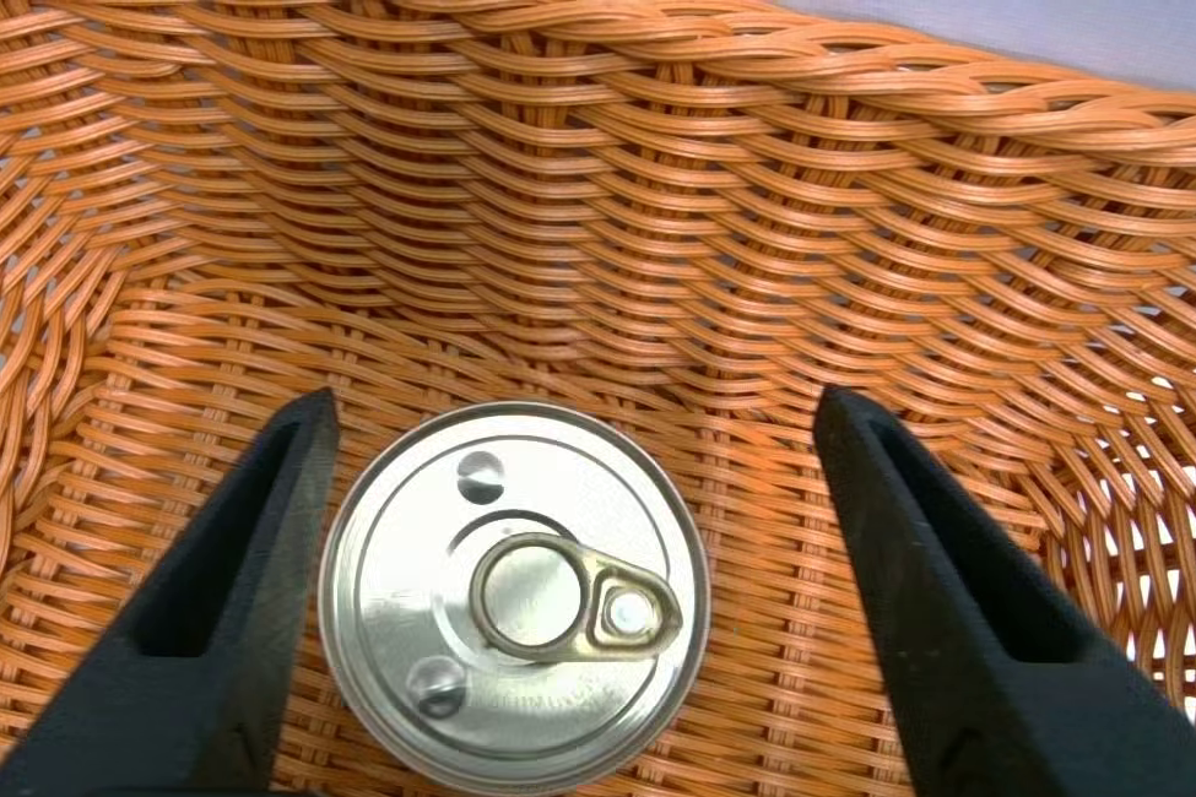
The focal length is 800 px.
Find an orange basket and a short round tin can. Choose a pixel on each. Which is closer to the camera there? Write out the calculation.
Orange basket: pixel (119, 218), depth ≈ 17.5 cm
Short round tin can: pixel (517, 578), depth ≈ 14.1 cm
Comparison: 14.1 < 17.5
Closer: short round tin can
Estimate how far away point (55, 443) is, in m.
0.179
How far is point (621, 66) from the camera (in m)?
0.125
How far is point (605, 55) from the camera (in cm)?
12.5
